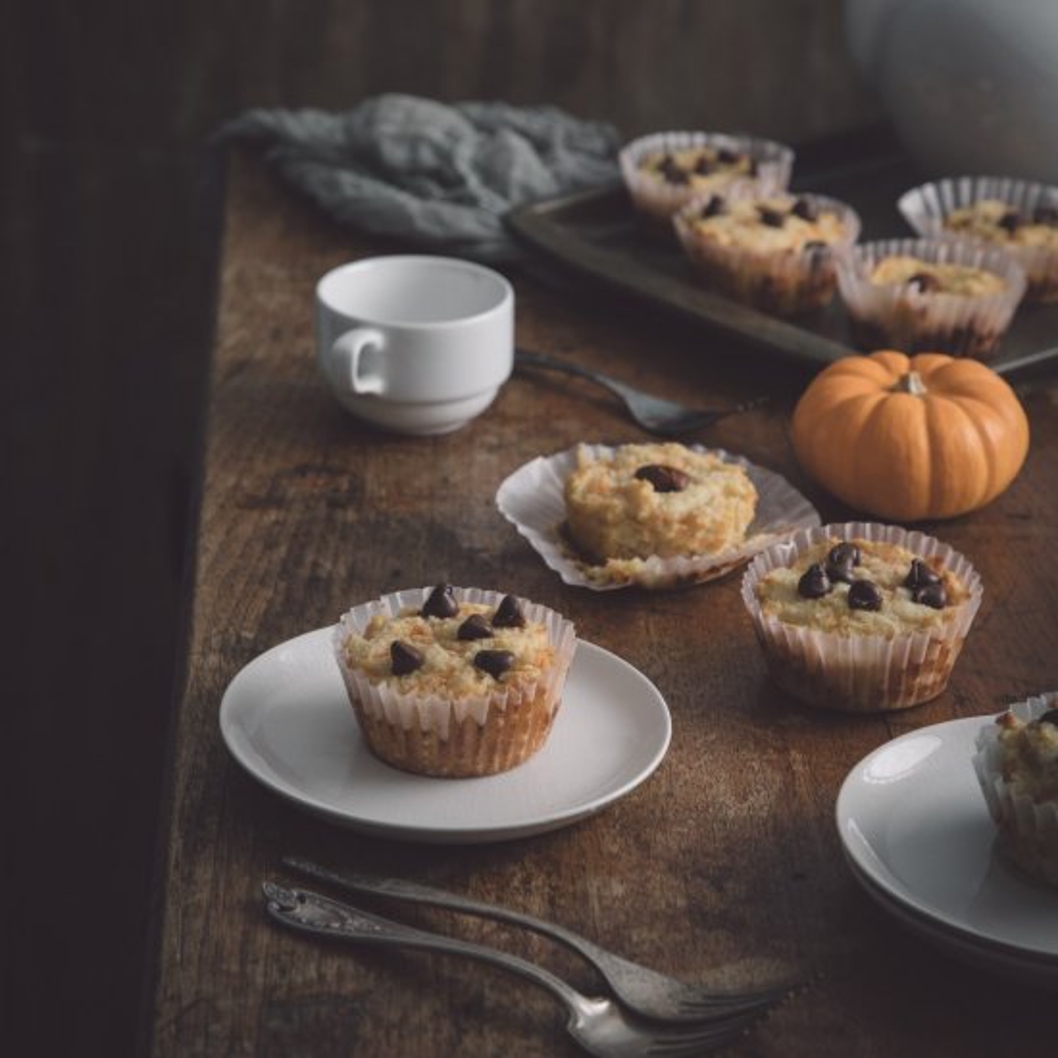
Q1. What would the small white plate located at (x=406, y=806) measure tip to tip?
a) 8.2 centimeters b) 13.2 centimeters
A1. b)

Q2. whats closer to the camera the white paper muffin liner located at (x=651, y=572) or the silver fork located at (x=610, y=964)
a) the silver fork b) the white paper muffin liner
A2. a)

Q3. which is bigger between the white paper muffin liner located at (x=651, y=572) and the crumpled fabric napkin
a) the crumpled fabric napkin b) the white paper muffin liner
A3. a)

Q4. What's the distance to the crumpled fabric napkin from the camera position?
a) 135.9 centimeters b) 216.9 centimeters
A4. a)

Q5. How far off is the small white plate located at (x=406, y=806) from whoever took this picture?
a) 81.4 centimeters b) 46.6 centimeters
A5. a)

